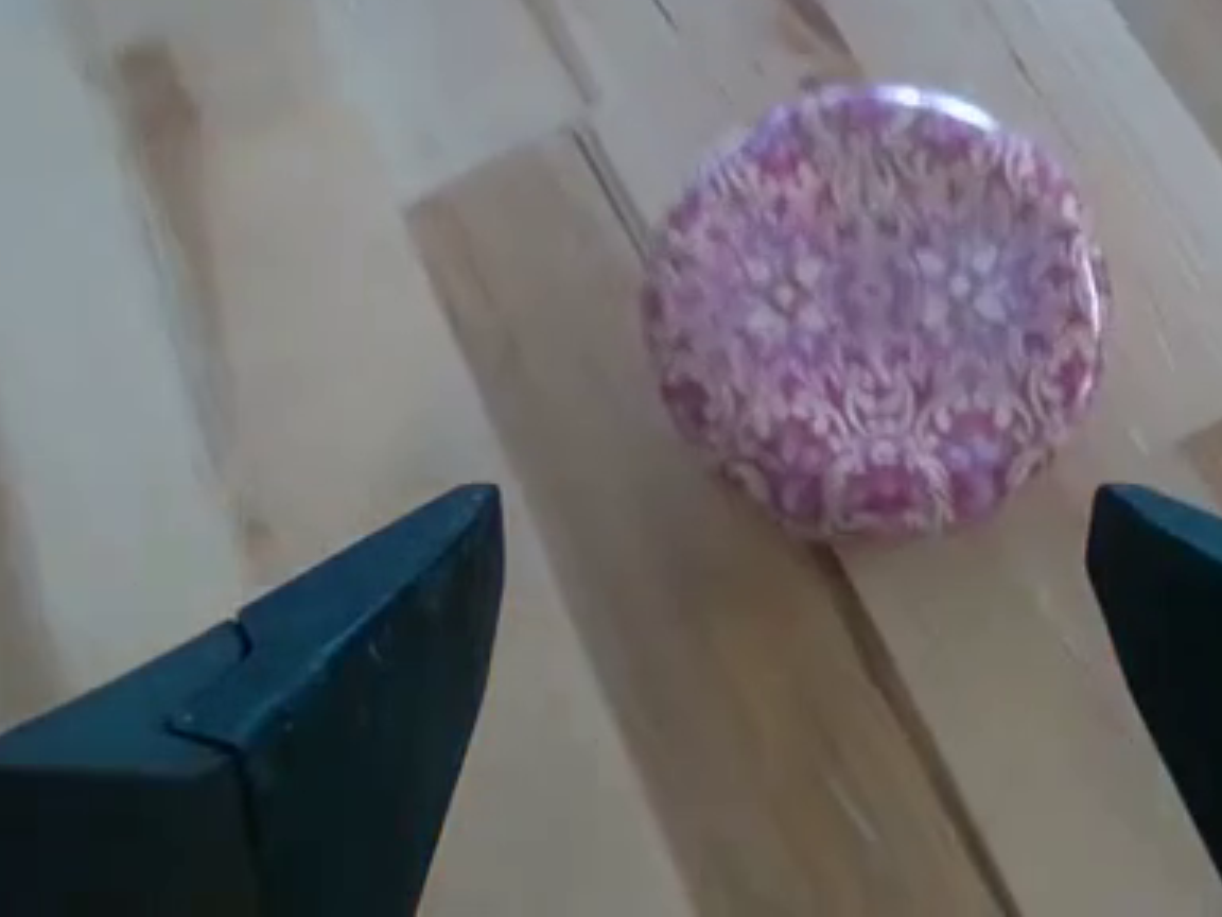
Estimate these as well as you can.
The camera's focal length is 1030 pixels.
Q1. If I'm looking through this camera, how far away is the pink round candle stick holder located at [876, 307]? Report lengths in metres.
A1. I'd estimate 0.14 metres.

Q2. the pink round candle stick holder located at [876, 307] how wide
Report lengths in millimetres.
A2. I'd put it at 59 millimetres.

